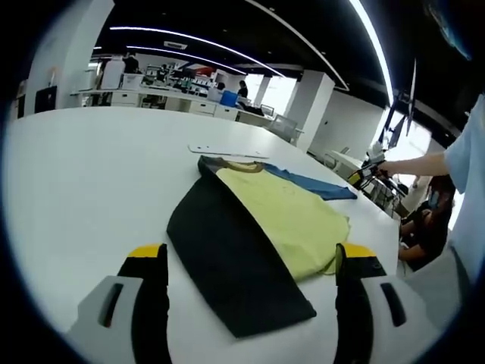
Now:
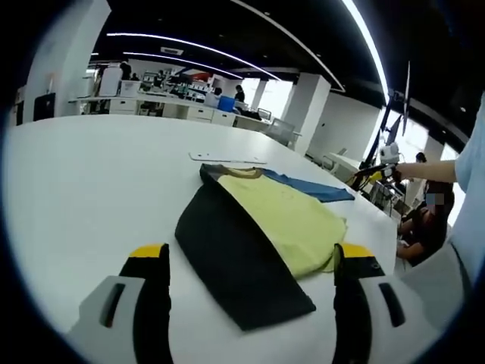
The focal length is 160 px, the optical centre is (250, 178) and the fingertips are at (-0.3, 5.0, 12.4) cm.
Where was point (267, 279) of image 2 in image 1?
[265, 281]
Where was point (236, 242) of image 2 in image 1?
[233, 239]
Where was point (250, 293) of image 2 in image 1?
[246, 296]
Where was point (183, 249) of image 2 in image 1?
[175, 244]
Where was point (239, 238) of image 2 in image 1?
[236, 235]
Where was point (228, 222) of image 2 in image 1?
[225, 217]
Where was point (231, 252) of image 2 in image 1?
[227, 250]
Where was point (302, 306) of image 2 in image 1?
[302, 311]
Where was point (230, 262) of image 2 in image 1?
[226, 261]
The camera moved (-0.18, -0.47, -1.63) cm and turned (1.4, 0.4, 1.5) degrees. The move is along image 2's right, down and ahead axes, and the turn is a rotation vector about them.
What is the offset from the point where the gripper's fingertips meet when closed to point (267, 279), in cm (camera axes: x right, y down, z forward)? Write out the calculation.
In image 1: (265, 281)
Lens distortion: too large to triangulate
Depth ≈ 16.4 cm
Right of the camera ≈ 2.1 cm
Down from the camera ≈ 12.1 cm
Offset = (right, down, depth) - fingertips = (2.1, 12.1, 16.4) - (-0.3, 5.0, 12.4) = (2.4, 7.1, 4.0) cm
Would the fingertips close on that exact spot? no
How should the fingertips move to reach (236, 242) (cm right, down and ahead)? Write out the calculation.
In image 1: (233, 239)
Lens distortion: small
Without the rotation = (233, 239) rotated by (-1.4, -0.4, -1.5) degrees = (233, 244)
Shift in x = 233 - 236 = -3 px, too small to triangulate
Depth ≈ 19.8 cm
Right of the camera ≈ -1.8 cm
Down from the camera ≈ 8.4 cm
Offset = (right, down, depth) - fingertips = (-1.8, 8.4, 19.8) - (-0.3, 5.0, 12.4) = (-1.5, 3.4, 7.4) cm
Would the fingertips close on that exact spot? no
